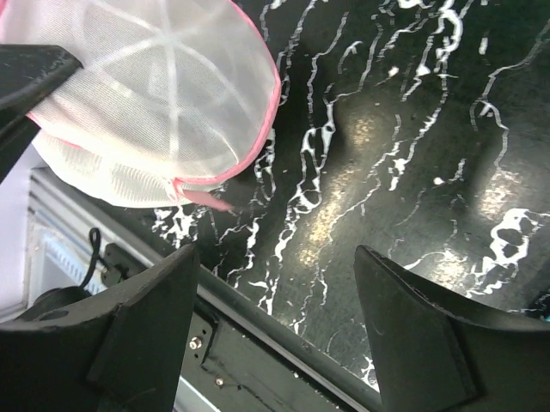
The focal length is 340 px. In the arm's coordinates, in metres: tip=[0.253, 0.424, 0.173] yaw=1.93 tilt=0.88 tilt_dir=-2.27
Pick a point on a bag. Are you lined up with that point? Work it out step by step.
Bag: at (146, 94)
Going straight down, the gripper lands at: (372, 209)
Gap right in the picture ≈ -0.078 m
Gap up in the picture ≈ 0.076 m
Picture right, in the arm's axes = (cos(yaw), sin(yaw)) = (cos(1.93), sin(1.93)) = (-0.352, 0.936)
Picture up, in the arm's axes = (-sin(yaw), cos(yaw)) = (-0.936, -0.352)
Move = gap right × picture right + gap up × picture up = -0.078 × (-0.352, 0.936) + 0.076 × (-0.936, -0.352) = (-0.044, -0.100) m
Target = tip + move = (0.253, 0.424) + (-0.044, -0.100) = (0.209, 0.324) m
Distance to move = √((-0.044)² + (-0.100)²) = 0.109 m
Lined up (within 0.02 m)? 0.109 ≥ 0.02, so no
